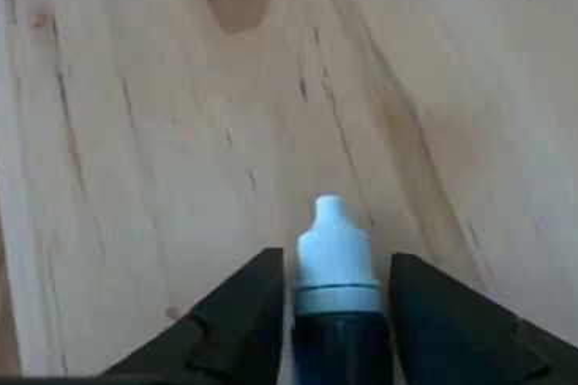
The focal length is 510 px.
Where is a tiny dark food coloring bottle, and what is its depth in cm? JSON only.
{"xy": [340, 351], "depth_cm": 8.8}
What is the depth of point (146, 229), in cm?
11.1
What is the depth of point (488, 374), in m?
0.065
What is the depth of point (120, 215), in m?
0.112
